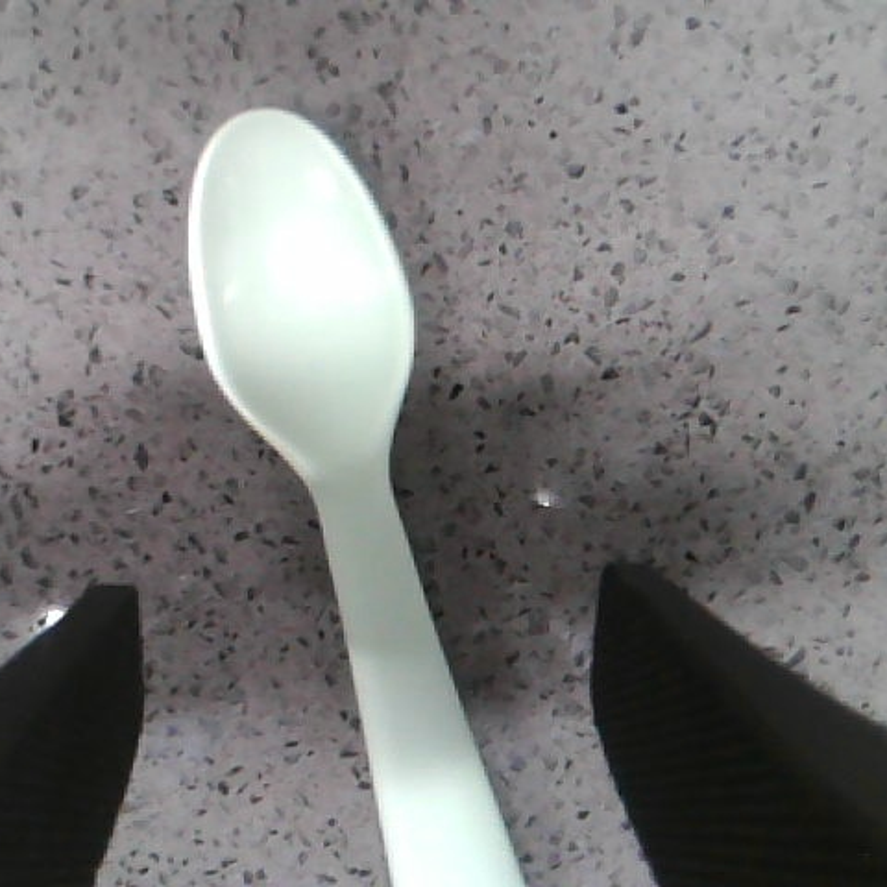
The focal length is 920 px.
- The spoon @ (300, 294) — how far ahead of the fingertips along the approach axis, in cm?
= 3.8
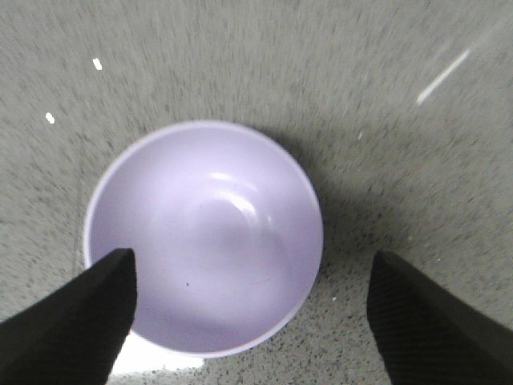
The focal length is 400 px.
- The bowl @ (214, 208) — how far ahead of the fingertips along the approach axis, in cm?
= 14.4
